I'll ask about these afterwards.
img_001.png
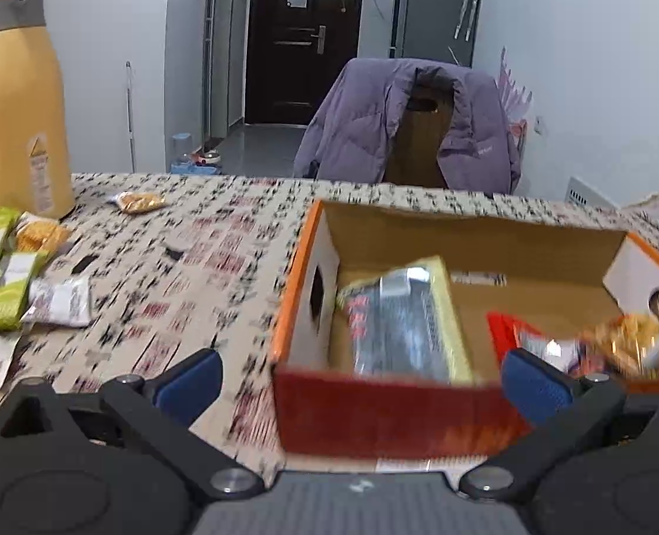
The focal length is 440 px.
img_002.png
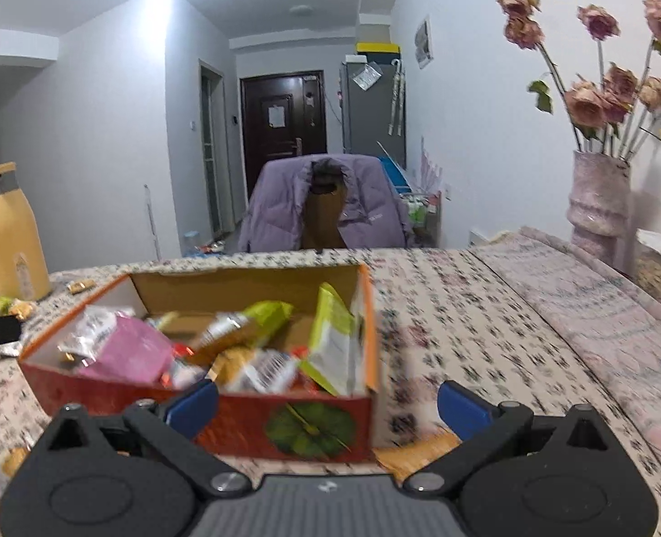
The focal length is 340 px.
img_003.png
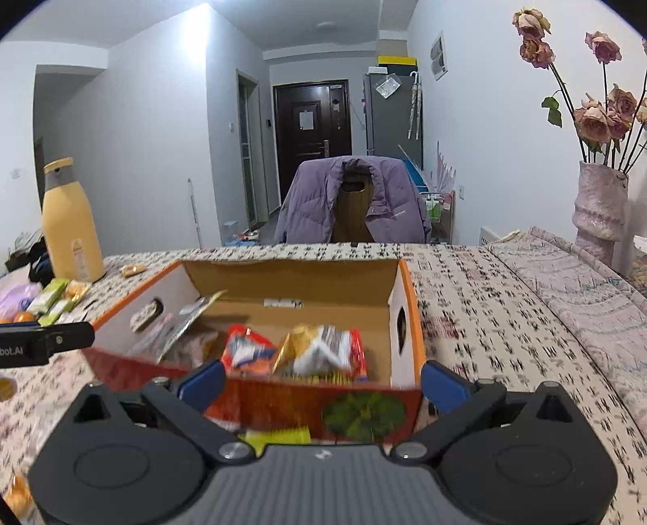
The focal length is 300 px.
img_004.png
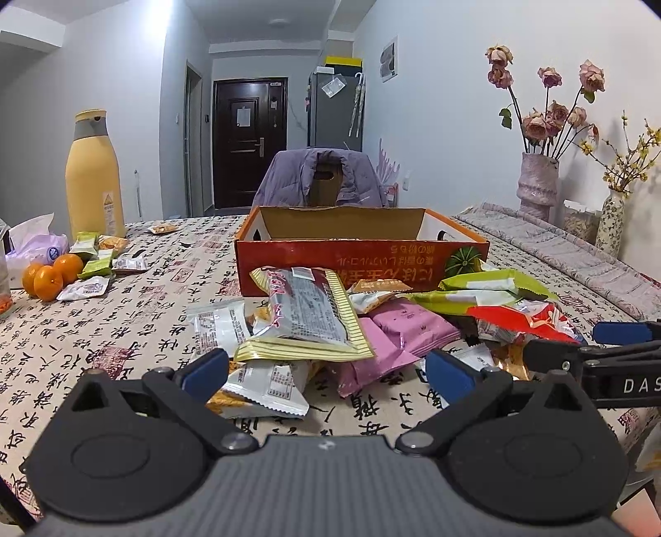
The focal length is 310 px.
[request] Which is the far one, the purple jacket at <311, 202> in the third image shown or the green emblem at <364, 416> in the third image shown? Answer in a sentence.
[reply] The purple jacket is the farther one.
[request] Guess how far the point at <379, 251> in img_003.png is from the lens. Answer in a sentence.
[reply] It's about 60.4 cm away.
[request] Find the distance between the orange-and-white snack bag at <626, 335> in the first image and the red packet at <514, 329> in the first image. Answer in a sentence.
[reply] That's roughly 8.0 cm.
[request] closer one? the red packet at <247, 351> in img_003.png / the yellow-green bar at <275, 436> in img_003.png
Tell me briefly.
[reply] the yellow-green bar
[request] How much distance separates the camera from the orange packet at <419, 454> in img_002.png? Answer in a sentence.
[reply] It's about 19.4 cm away.
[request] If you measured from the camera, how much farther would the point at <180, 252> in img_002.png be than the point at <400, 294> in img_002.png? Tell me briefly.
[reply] By about 224.2 cm.
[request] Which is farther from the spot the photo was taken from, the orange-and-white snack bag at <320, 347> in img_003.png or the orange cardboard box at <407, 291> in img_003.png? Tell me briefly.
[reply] The orange cardboard box.
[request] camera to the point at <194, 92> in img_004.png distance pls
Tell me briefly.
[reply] About 333.2 cm from the camera.
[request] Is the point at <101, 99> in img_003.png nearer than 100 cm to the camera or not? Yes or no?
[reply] no
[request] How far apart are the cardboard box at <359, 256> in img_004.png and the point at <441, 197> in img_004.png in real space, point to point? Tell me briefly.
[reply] 141.0 cm
